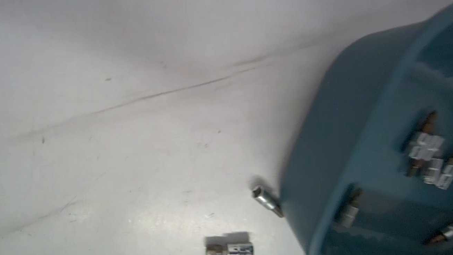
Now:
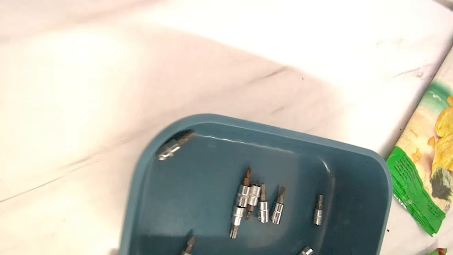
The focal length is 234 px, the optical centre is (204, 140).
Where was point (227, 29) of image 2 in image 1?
out of view
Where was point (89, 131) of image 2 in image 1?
[270, 22]
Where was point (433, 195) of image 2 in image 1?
out of view
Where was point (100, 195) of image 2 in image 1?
[262, 110]
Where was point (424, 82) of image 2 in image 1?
out of view
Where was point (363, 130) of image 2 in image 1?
out of view
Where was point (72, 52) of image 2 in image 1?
out of view
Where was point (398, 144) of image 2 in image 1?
out of view
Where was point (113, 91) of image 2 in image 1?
out of view
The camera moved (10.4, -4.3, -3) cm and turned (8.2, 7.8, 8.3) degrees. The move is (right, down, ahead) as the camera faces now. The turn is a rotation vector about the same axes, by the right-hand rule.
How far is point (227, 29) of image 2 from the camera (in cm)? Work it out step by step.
Match in image 1: out of view, so can't triangulate
Estimated depth ≈ 21.3 cm
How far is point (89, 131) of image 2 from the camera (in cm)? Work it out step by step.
Match in image 1: (270, 22)
Lens distortion: small, but non-square pixels can throw off triangulation
Estimated depth ≈ 18.6 cm
